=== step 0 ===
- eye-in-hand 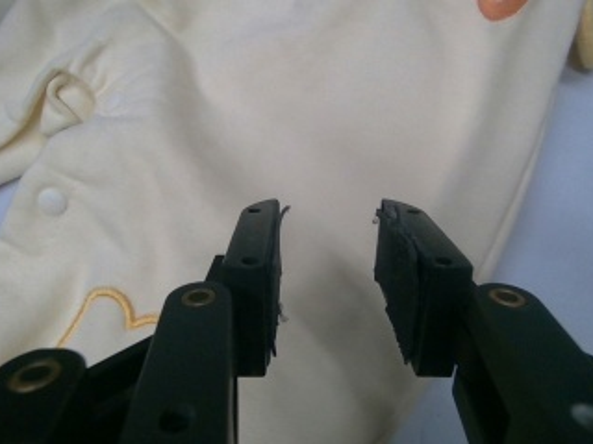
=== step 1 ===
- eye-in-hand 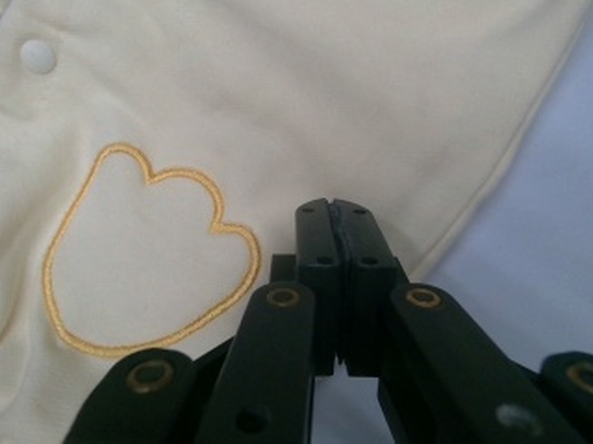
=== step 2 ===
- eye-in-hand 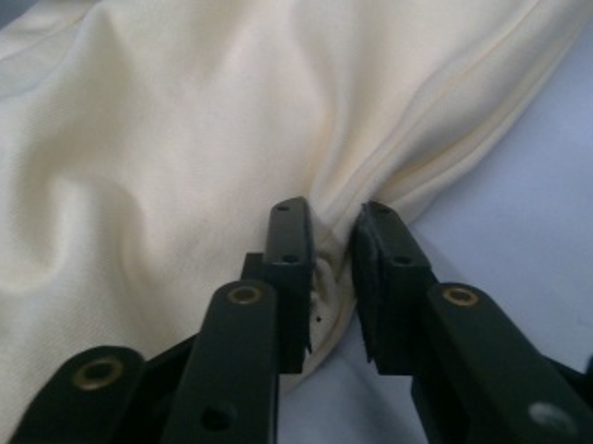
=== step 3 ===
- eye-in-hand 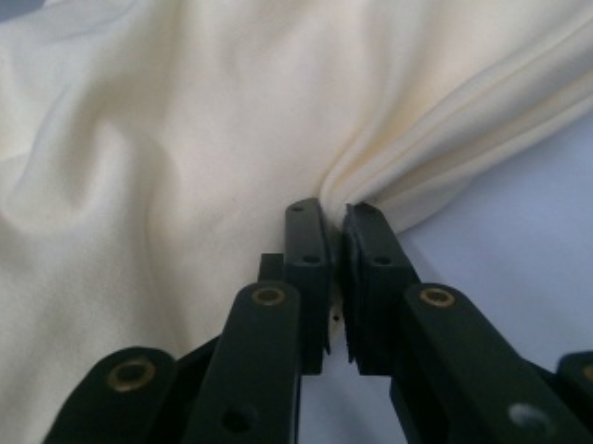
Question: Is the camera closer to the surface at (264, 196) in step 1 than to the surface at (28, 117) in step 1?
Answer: yes

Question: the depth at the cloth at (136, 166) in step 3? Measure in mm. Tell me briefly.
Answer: 141 millimetres from the camera.

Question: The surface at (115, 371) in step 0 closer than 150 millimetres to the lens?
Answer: yes

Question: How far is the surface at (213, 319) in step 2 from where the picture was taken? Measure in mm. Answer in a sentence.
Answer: It's roughly 67 millimetres from the lens.

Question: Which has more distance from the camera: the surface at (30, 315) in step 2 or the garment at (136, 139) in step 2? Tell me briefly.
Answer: Farther: the garment at (136, 139) in step 2

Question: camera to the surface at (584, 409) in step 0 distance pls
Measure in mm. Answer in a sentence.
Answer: It's roughly 51 millimetres from the lens.

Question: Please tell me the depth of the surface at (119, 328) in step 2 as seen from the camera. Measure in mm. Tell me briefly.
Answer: Approximately 116 millimetres.

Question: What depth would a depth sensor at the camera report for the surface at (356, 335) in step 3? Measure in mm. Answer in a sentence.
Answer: The camera is 84 millimetres from the surface at (356, 335) in step 3.

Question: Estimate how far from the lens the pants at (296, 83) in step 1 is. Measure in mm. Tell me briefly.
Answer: 144 millimetres or so.

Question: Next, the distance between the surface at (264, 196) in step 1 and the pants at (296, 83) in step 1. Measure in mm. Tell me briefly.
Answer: About 42 millimetres.

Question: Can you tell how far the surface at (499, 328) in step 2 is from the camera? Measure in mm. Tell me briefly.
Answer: Somewhere near 62 millimetres.

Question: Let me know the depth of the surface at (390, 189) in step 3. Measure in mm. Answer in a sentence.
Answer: It's about 112 millimetres away.

